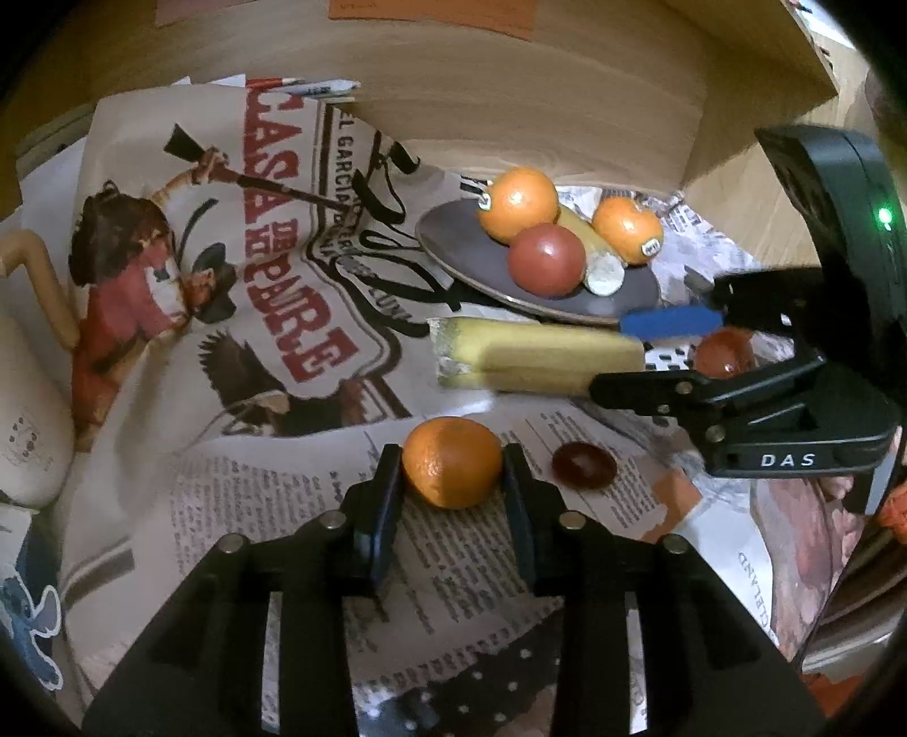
Where, left or right, would the large orange @ [631, 228] be in a left-right mirrored copy of the picture?
=> left
If you rotated the image a full 360 degrees, which side of the small orange fruit @ [452, 456] would the large orange @ [631, 228] be on, left or right?
=> right
With only the camera's flash as light, would the large orange @ [631, 228] receive less flash light than the small orange fruit @ [452, 456]?
=> yes
Suppose a laser rangefinder on the camera measures both. Which reflection returns later, the large orange @ [631, 228] or the small orange fruit @ [452, 456]?
=> the large orange
